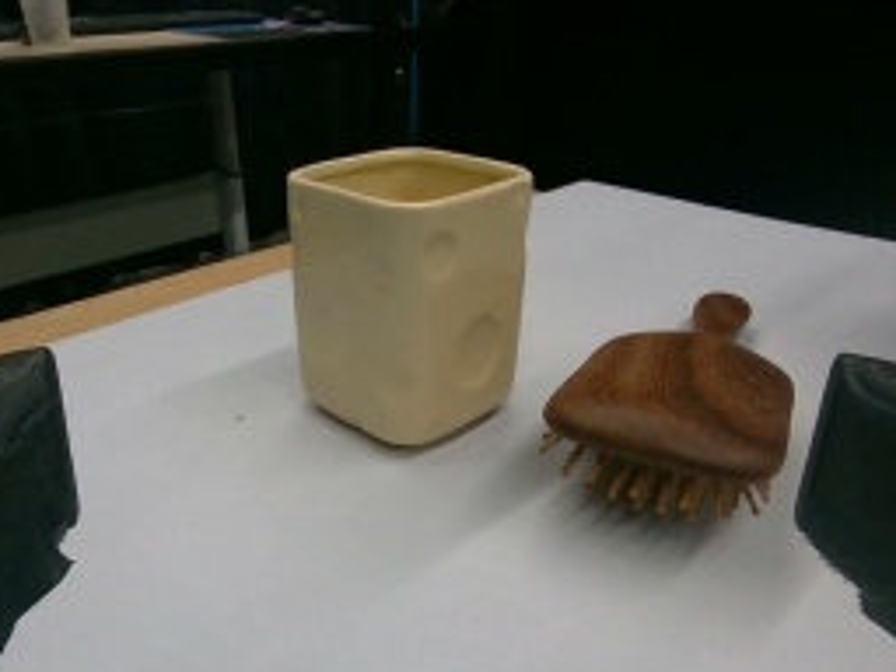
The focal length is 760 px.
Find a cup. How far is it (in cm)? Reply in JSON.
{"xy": [411, 215], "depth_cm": 27.4}
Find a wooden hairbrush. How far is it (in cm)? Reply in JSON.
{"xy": [673, 400], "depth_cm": 26.7}
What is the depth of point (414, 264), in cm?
28.3
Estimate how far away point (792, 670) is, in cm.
23.1
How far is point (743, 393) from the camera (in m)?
0.285
